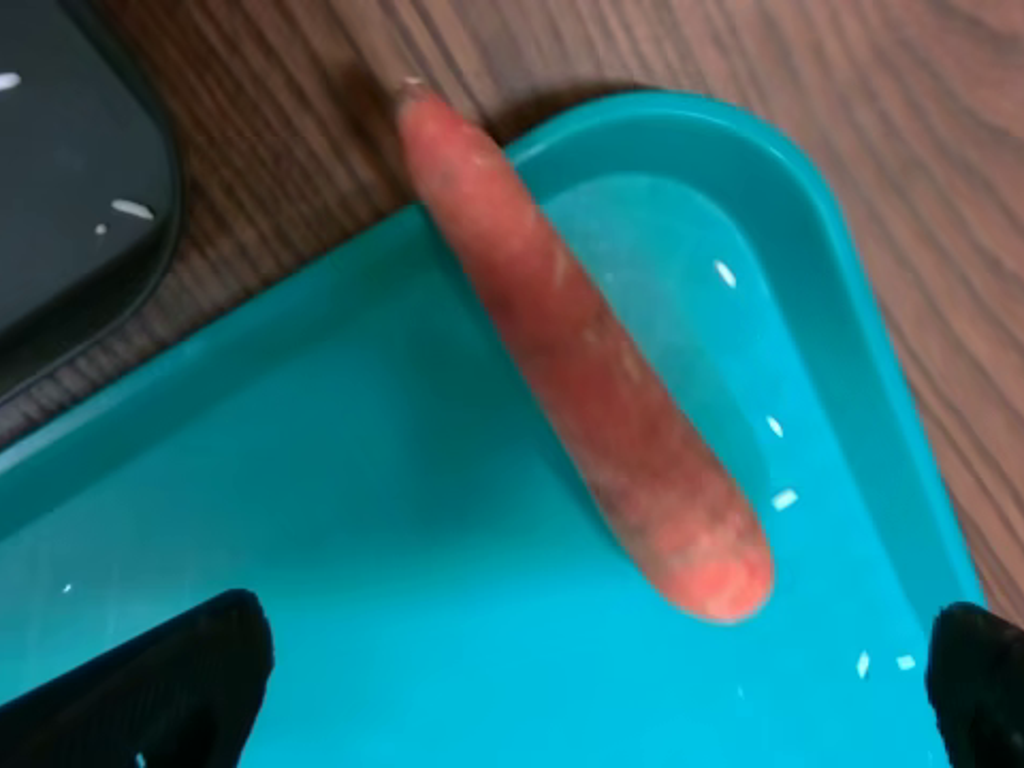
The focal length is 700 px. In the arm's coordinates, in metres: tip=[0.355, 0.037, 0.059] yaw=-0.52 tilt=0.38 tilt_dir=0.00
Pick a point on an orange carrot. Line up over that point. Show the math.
Orange carrot: pixel (668, 493)
Spot straight below the gripper: (500, 460)
Error right in the picture: about 0.028 m
Error up in the picture: about 0.001 m
Picture right, in the arm's axes = (cos(yaw), sin(yaw)) = (cos(-0.52), sin(-0.52)) = (0.868, -0.497)
Picture up, in the arm's axes = (-sin(yaw), cos(yaw)) = (0.497, 0.868)
Move = error right * picture right + error up * picture up = 0.028 * (0.868, -0.497) + 0.001 * (0.497, 0.868) = (0.025, -0.013) m
Goal = tip + move = (0.355, 0.037) + (0.025, -0.013) = (0.380, 0.024) m
Distance to move = sqrt(0.025^2 + (-0.013)^2) = 0.028 m
Lined up to begin with (within 0.02 m)? 0.028 >= 0.02, so no
